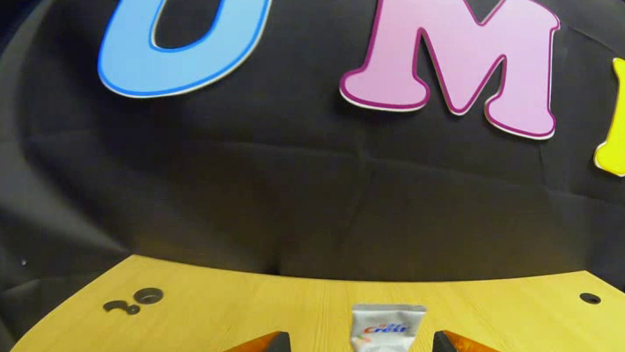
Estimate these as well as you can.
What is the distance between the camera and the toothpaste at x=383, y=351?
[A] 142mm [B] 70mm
[A] 142mm
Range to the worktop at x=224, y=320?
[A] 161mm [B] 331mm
[B] 331mm
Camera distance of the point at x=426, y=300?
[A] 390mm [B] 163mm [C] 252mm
[A] 390mm
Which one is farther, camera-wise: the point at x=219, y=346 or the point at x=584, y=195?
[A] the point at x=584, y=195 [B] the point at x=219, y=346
[A] the point at x=584, y=195
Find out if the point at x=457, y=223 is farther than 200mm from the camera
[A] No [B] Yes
[B] Yes
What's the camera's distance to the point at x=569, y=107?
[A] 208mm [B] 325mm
[B] 325mm
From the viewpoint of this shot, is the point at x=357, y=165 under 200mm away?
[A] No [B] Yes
[A] No
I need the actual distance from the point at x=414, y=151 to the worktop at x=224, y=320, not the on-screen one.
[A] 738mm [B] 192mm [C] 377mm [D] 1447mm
[C] 377mm
